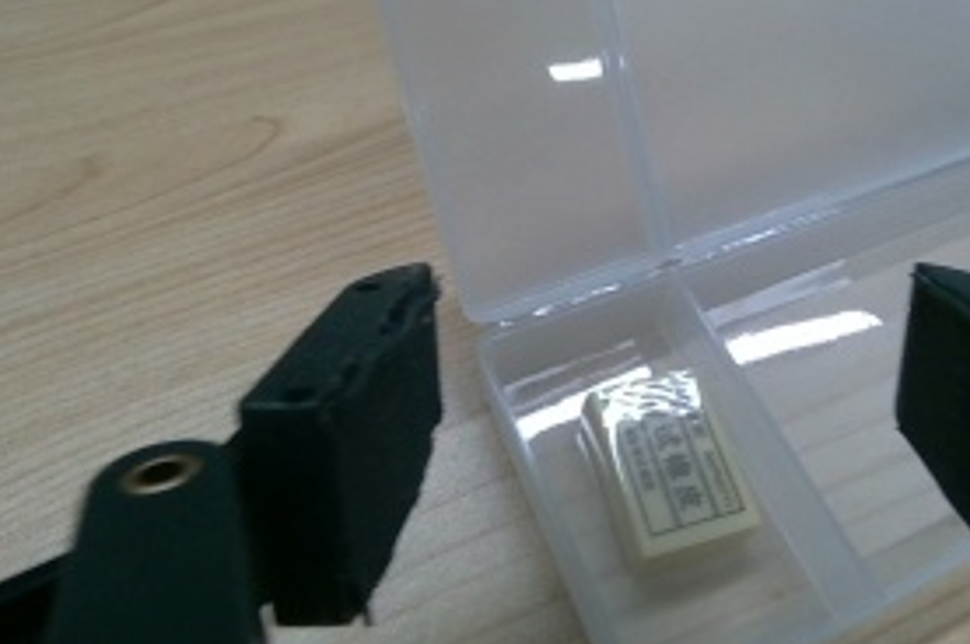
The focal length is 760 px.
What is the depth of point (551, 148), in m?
0.142
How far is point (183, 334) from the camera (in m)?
0.156
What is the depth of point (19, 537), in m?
0.131
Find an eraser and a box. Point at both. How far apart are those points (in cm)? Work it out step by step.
Eraser: at (674, 484), depth ~ 13.8 cm
Box: at (779, 85), depth ~ 16.2 cm
Difference across the image ~ 8.2 cm
Depth difference = 16.2 - 13.8 = 2.4 cm
Total distance = sqrt(difference across the image**2 + depth difference**2) = sqrt(8.2**2 + 2.4**2) = 8.5 cm
